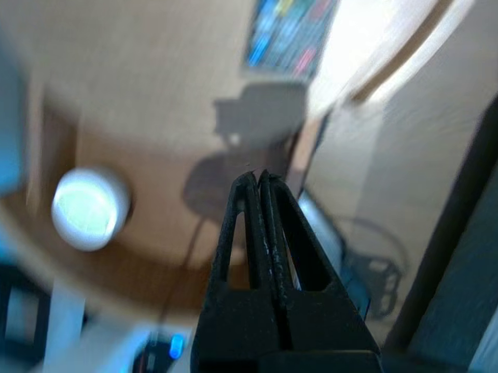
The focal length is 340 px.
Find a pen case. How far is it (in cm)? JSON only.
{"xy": [286, 37], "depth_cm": 22.6}
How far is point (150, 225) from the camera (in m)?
0.42
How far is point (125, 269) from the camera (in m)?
0.39
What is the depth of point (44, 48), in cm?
26.1
